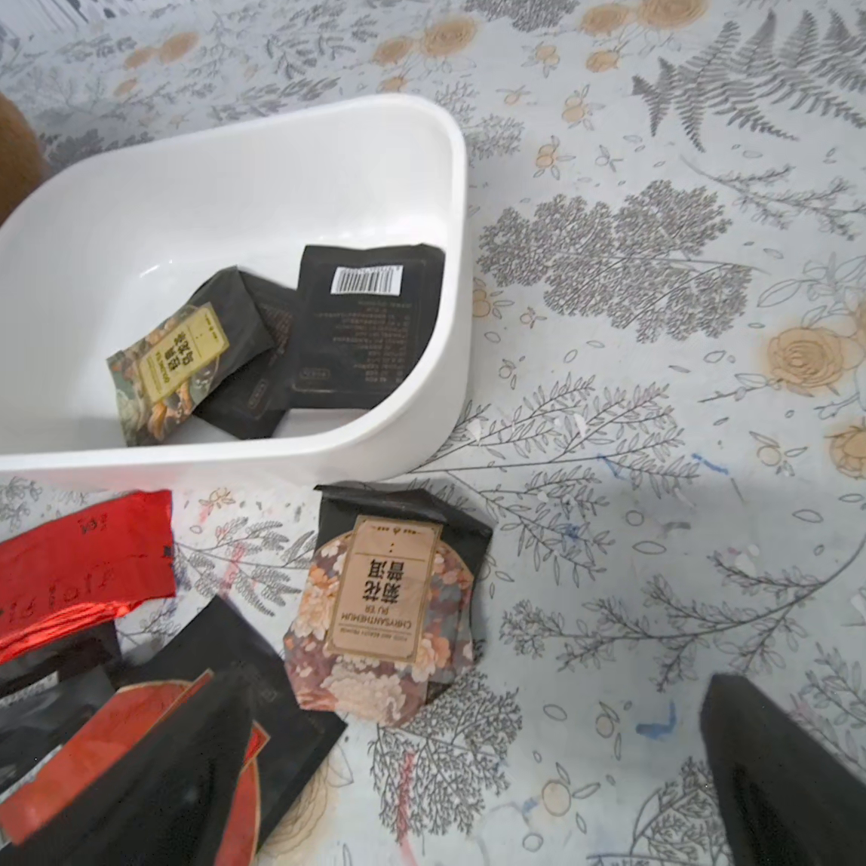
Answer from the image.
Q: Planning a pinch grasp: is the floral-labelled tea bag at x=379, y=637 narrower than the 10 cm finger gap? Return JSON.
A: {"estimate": true}
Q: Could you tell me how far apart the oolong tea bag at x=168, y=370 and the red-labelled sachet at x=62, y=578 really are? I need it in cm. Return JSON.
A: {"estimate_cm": 10.2}
